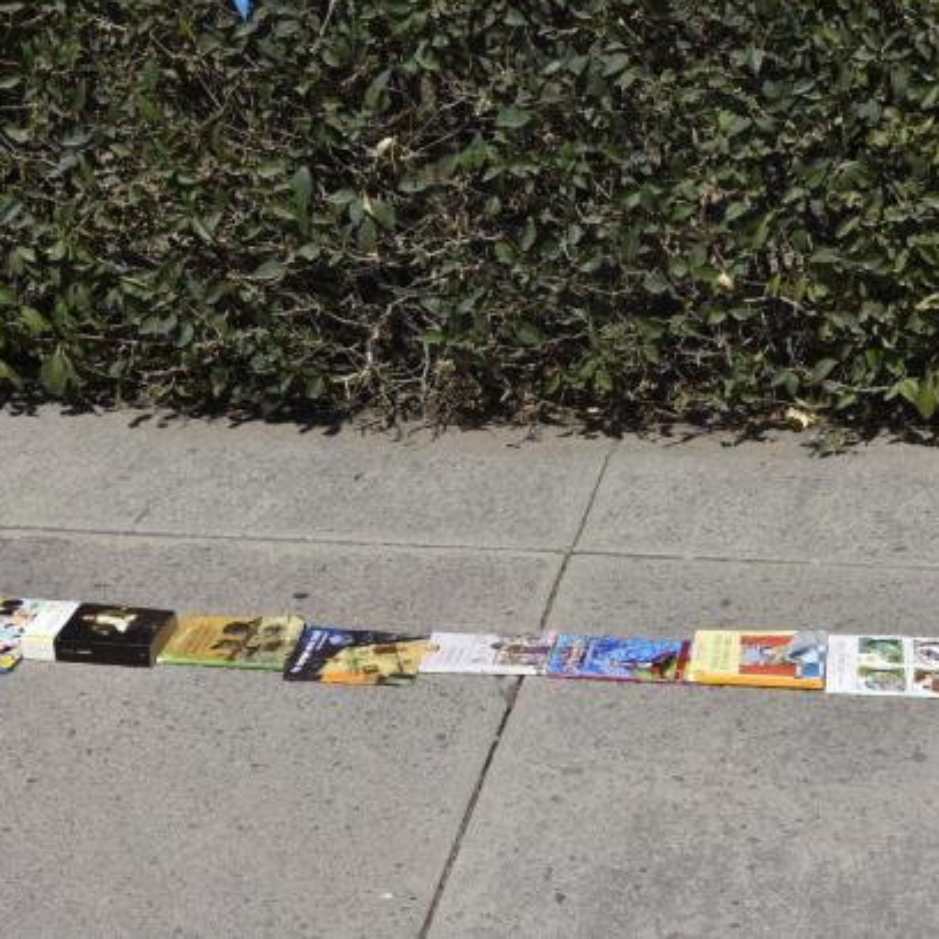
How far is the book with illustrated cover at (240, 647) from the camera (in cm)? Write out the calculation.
Edge pixels: (168, 636), (296, 645)
Actual span ≈ 30.0 cm
Apparent span = √((296 - 168)² + (645 - 636)²) = 128 px
Focal length ≈ 1820 px
Depth = focal length × actual span / apparent span = 1820 × 30.0 / 128 = 426.6 cm
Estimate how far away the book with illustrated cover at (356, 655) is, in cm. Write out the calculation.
Edge pixels: (291, 652), (422, 661)
Actual span ≈ 30.2 cm
Apparent span = √((422 - 291)² + (661 - 652)²) = 131 px
Depth = focal length × actual span / apparent span = 1820 × 30.2 / 131 = 419.6 cm
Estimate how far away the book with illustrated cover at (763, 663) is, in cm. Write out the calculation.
Edge pixels: (686, 654), (826, 660)
Actual span ≈ 31.2 cm
Apparent span = √((826 - 686)² + (660 - 654)²) = 140 px
Depth = focal length × actual span / apparent span = 1820 × 31.2 / 140 = 405.6 cm
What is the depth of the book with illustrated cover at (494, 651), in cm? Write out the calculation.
Edge pixels: (426, 653), (549, 656)
Actual span ≈ 28.3 cm
Apparent span = √((549 - 426)² + (656 - 653)²) = 123 px
Depth = focal length × actual span / apparent span = 1820 × 28.3 / 123 = 418.7 cm
